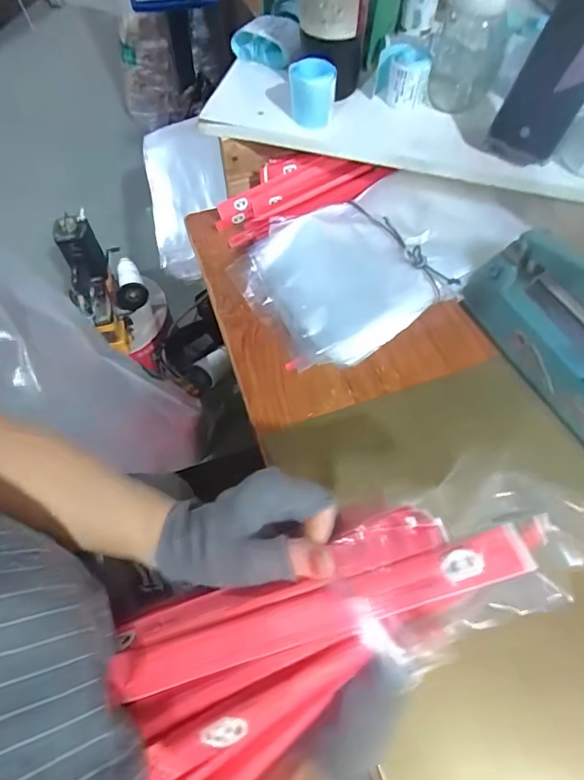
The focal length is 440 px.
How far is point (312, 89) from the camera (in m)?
0.53
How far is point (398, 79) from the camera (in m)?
0.56
